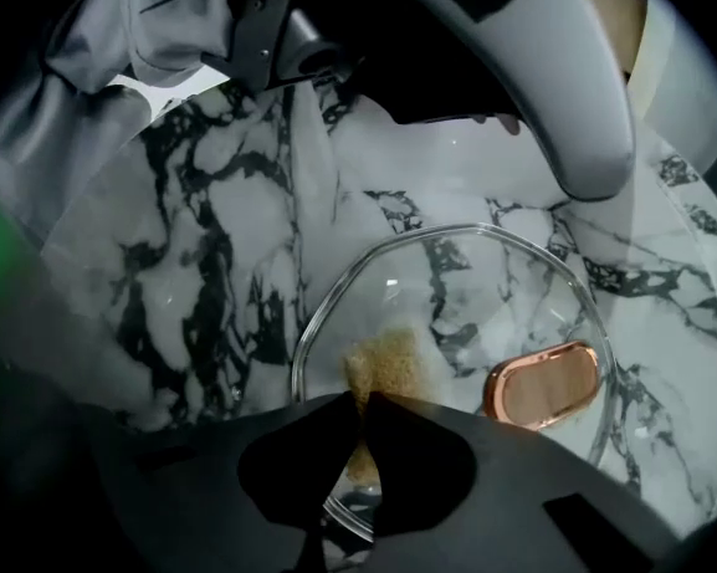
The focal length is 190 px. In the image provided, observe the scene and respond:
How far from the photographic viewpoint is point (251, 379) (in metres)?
0.095

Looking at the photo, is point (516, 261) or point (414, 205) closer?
point (516, 261)

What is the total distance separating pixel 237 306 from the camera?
90 millimetres

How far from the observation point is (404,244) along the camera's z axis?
191mm

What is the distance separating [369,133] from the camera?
0.173 meters

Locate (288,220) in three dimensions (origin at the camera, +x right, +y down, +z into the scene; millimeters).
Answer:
(-52, -49, 132)

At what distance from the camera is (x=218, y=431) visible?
44mm

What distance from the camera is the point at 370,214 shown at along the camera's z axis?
0.219 m

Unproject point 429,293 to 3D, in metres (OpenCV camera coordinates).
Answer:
(0.064, 0.006, 0.162)

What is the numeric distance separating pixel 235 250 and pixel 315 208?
0.103m

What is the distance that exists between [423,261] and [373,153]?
0.139m

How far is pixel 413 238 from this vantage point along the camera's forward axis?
19.3cm

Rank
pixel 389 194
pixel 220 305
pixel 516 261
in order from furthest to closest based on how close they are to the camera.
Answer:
1. pixel 389 194
2. pixel 516 261
3. pixel 220 305

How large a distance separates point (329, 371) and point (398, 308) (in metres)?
0.079

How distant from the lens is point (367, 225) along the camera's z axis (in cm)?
21.1

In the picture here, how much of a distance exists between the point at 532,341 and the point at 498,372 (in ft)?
0.152

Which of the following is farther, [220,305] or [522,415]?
[522,415]

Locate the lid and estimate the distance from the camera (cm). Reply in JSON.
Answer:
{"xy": [482, 296], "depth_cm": 15.2}

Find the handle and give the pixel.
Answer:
(541,385)
